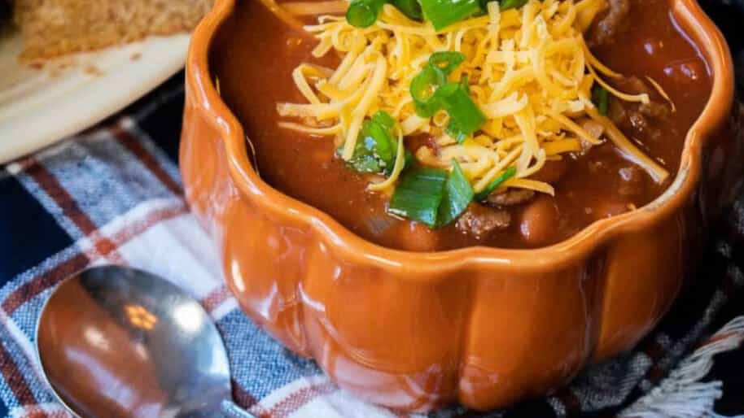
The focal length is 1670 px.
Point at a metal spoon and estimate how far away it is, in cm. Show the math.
Pixel: (132, 348)
Opposite edges: (40, 315), (249, 414)
Apparent span = √((249 - 40)² + (414 - 315)²) = 231 px
Real span ≈ 5.2 cm
Depth = focal length · real span / apparent span = 1670 · 5.2 / 231 = 37.6 cm
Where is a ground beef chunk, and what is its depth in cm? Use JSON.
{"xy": [612, 16], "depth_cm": 36.5}
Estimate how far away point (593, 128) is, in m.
0.344
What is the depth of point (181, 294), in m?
0.386
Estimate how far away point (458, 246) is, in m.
0.334
